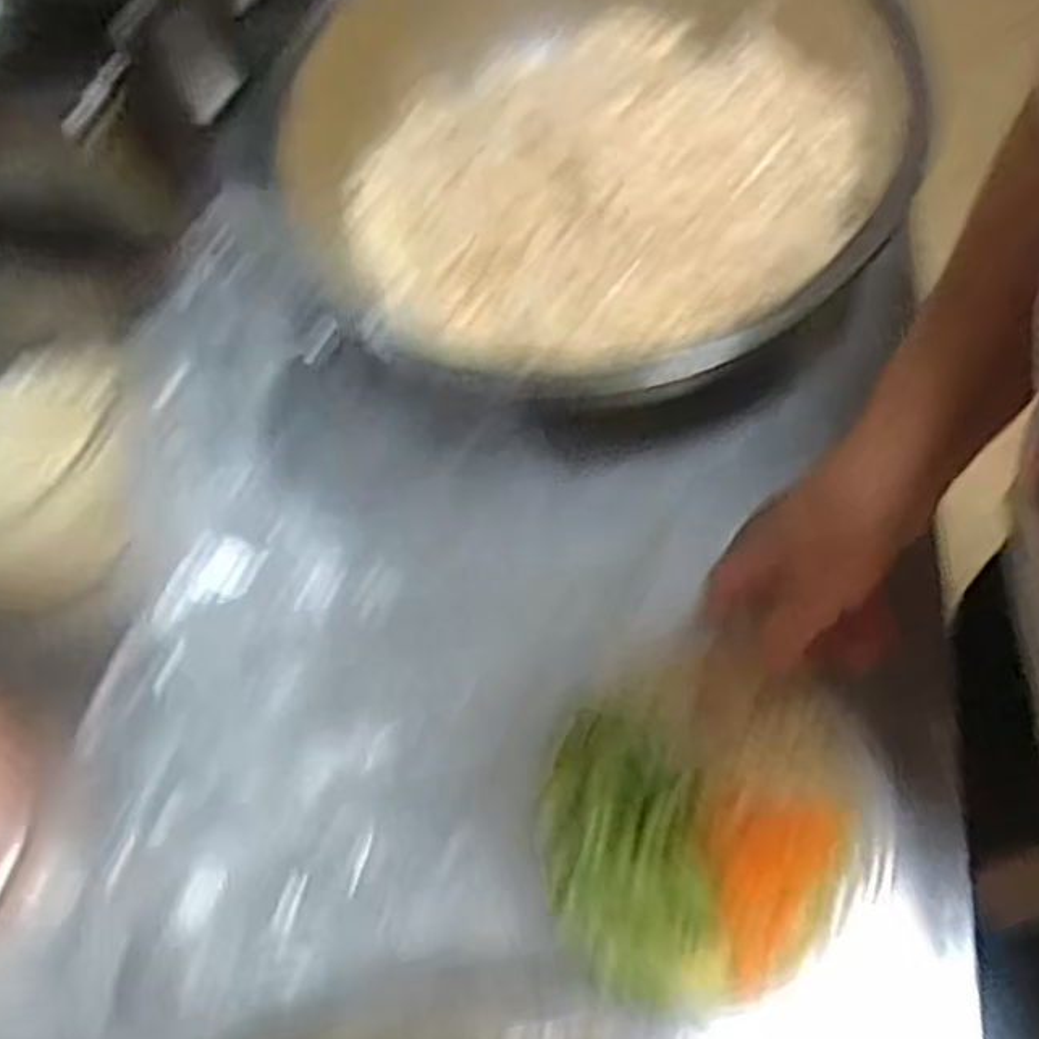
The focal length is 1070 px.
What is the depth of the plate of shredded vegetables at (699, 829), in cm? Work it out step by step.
Endpoints: (699, 641), (699, 1016)
Actual span ≈ 16.7 cm
Apparent span = 1016 - 641 = 375 px
Depth = focal length × actual span / apparent span = 1070 × 16.7 / 375 = 47.7 cm
